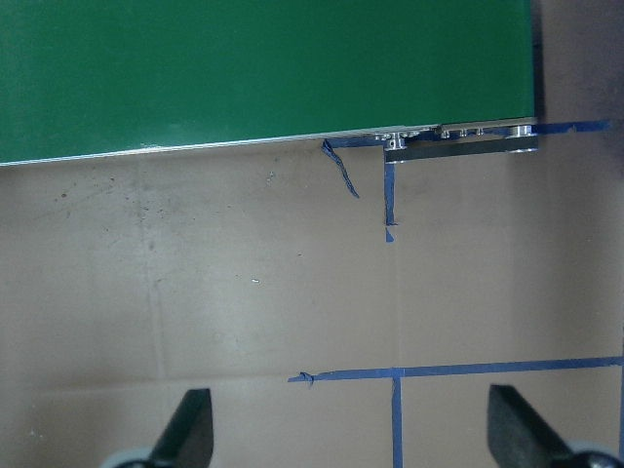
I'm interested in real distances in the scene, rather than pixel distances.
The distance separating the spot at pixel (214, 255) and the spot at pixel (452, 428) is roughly 309 millimetres.
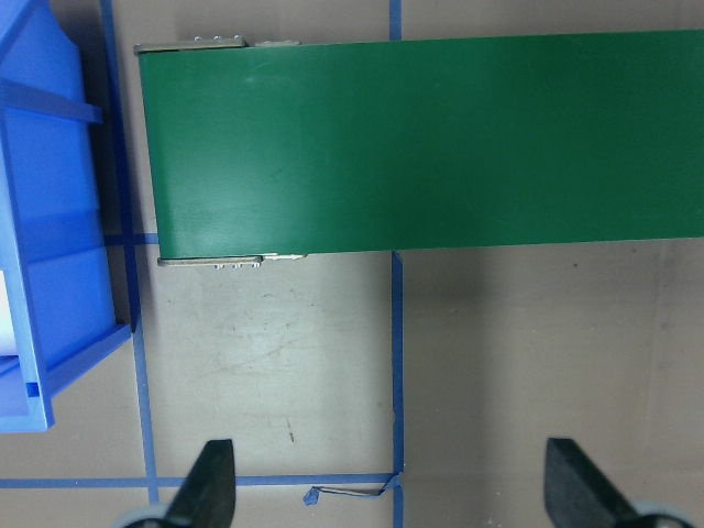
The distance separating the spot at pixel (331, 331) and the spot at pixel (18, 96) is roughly 295 millimetres.
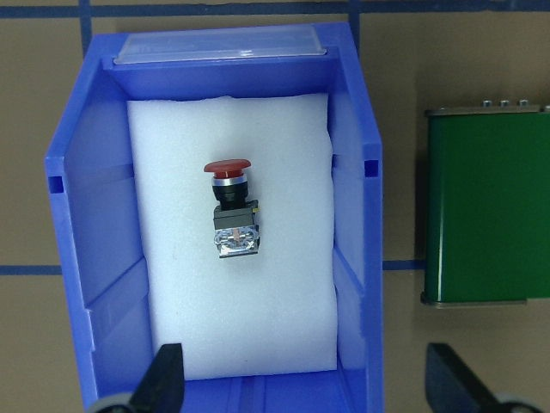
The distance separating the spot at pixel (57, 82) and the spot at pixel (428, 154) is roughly 331 millimetres.
